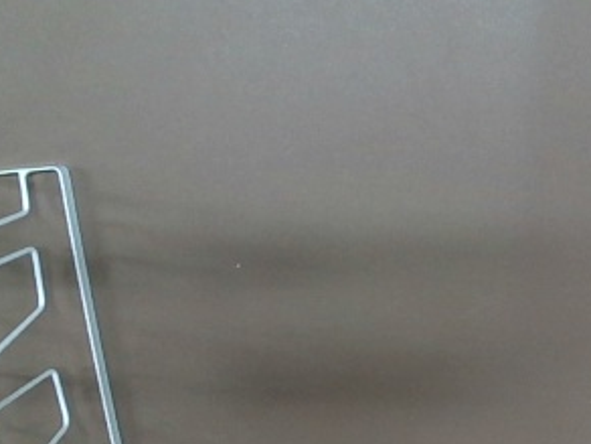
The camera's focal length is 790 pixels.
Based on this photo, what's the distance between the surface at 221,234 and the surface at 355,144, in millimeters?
The distance is about 109 mm.

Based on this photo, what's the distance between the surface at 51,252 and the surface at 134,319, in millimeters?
The distance is about 72 mm.

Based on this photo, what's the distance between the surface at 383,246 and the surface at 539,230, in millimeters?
The distance is about 107 mm.

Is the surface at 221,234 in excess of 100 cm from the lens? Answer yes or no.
No

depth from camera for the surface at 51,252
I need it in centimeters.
55.4 cm from the camera.

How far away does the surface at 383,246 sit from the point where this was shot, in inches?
That's 21.1 in.

